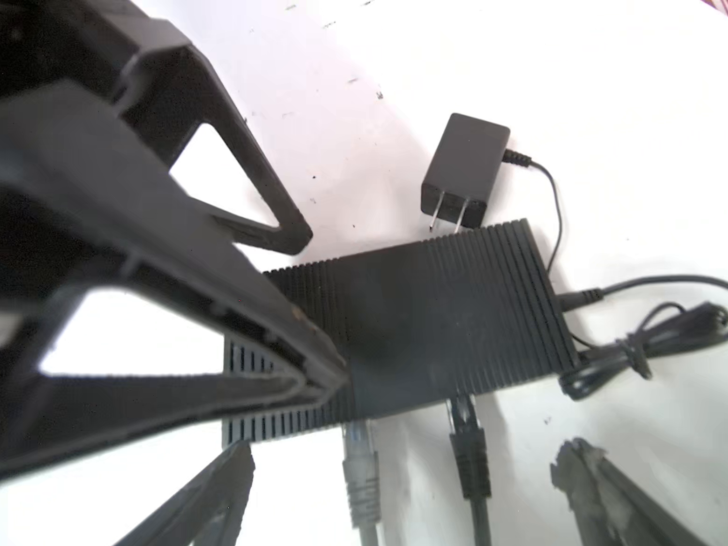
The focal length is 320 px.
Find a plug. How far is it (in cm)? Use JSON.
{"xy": [458, 181], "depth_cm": 15.9}
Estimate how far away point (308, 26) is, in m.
0.246
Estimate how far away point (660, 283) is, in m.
0.163
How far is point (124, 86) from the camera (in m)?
0.077
